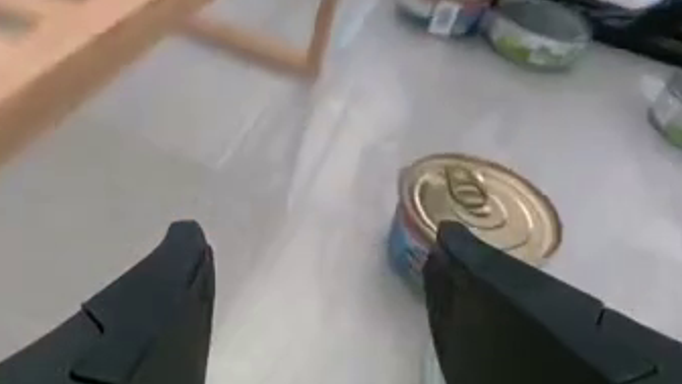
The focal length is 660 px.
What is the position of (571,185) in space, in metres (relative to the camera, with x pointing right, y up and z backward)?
(0.155, 0.005, -0.472)

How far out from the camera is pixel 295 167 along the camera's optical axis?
42.0cm

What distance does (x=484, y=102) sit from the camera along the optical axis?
0.534 m

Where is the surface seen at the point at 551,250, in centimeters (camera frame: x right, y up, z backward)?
(10.4, -2.9, -35.1)

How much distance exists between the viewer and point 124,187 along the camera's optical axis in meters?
0.370

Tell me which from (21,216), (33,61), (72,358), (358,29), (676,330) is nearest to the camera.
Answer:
(72,358)

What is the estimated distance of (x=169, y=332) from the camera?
73mm

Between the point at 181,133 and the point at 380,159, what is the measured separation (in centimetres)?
13.3

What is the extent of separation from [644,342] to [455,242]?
34mm

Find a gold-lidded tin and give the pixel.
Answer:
(471, 216)

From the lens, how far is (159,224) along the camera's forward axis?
0.356 metres

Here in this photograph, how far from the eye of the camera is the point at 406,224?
1.154 feet

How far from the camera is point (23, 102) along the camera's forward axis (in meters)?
0.144

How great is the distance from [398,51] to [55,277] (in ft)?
1.179

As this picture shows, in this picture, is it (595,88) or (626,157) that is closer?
(626,157)

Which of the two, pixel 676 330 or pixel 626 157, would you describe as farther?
pixel 626 157

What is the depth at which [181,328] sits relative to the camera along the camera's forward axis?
0.259ft

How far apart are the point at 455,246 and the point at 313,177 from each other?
0.319m
